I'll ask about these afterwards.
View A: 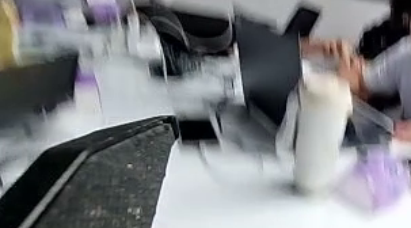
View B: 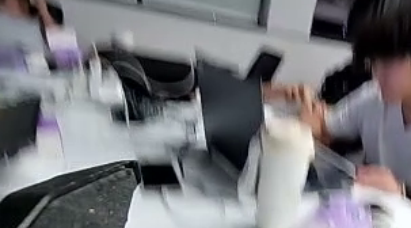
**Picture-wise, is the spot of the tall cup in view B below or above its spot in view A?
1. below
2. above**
1

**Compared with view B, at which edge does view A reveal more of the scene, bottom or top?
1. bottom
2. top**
1

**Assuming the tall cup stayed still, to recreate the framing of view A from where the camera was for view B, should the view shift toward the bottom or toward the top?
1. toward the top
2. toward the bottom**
2

